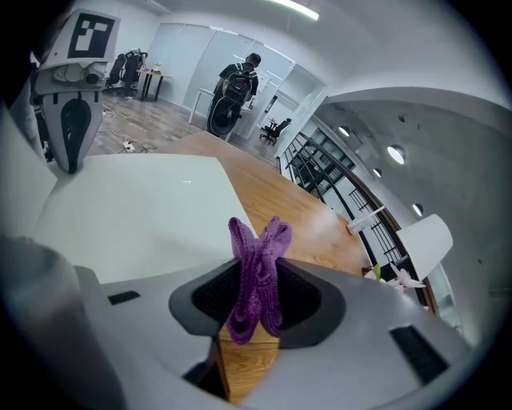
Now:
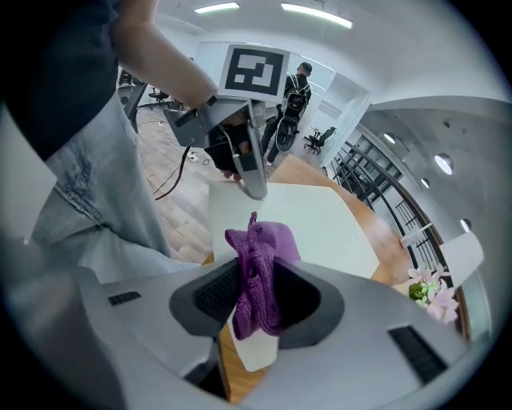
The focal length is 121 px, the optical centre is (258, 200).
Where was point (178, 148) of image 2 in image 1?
[116, 138]
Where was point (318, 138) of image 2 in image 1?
[273, 129]
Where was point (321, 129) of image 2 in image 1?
[277, 120]
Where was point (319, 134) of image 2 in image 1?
[275, 125]
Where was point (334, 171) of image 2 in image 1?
[287, 161]
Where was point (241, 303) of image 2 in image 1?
on the gripper
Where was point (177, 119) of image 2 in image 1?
moved
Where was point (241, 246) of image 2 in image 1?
on the gripper
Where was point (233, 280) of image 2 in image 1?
on the gripper
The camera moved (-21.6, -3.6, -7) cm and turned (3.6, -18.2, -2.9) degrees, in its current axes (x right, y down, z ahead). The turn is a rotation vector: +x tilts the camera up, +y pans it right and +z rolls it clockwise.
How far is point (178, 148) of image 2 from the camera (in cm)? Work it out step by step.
In image 1: (116, 138)
Lens distortion: too large to triangulate
Depth ≈ 153.9 cm
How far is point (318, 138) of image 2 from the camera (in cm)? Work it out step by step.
In image 1: (273, 129)
Lens distortion: too large to triangulate
Depth ≈ 377.3 cm
